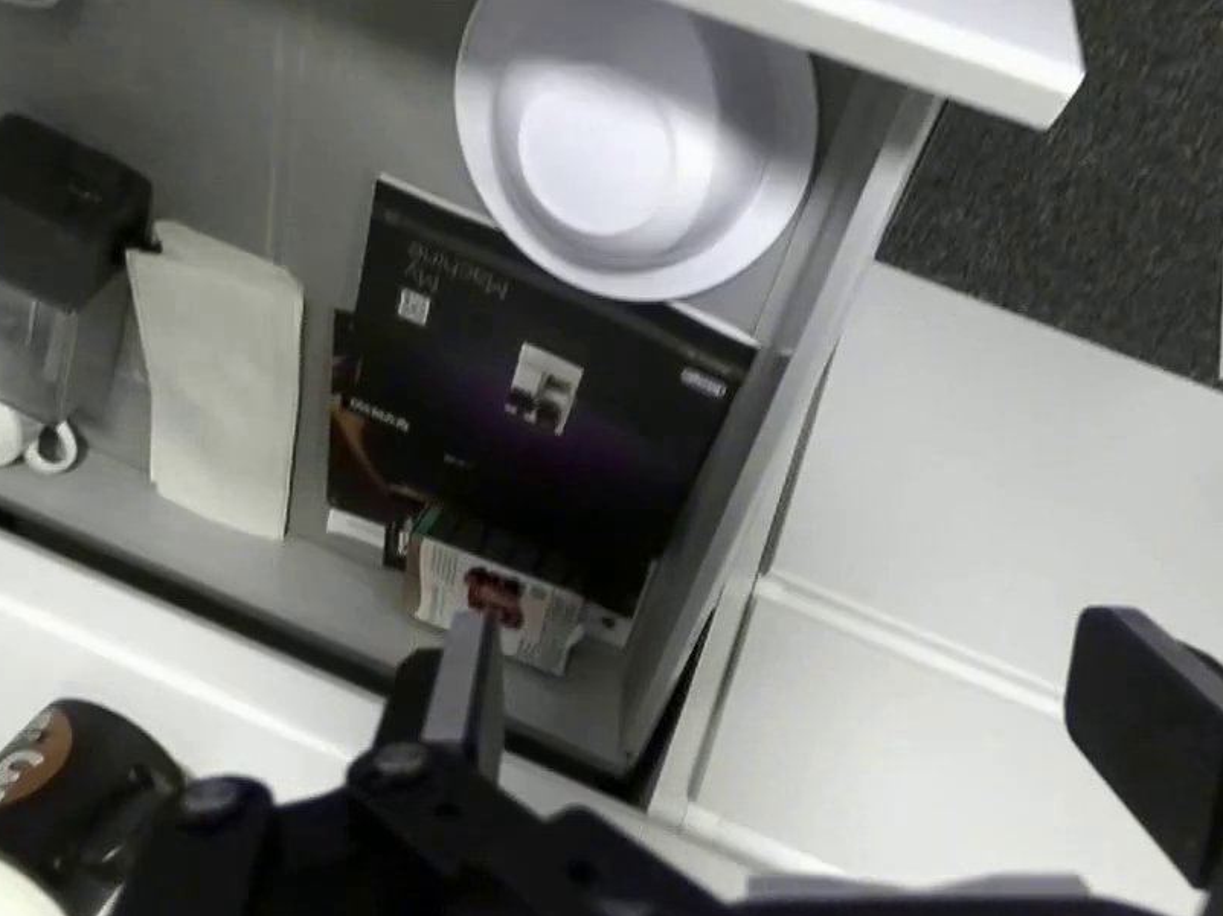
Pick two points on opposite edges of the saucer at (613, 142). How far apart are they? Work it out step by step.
Real span: about 16.6 cm
Edge pixels: (455, 85), (800, 208)
Span in pixels = sqrt((800 - 455)^2 + (208 - 85)^2) = 366 px
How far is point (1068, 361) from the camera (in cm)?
104.4
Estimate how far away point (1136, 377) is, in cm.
106.4
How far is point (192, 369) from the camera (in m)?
0.614
